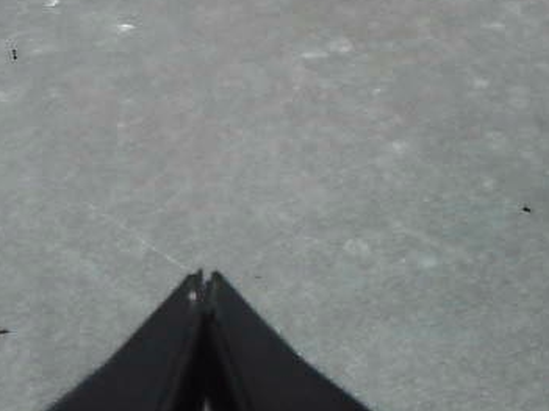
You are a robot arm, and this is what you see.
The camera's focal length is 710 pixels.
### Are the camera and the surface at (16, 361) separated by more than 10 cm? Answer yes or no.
Yes.

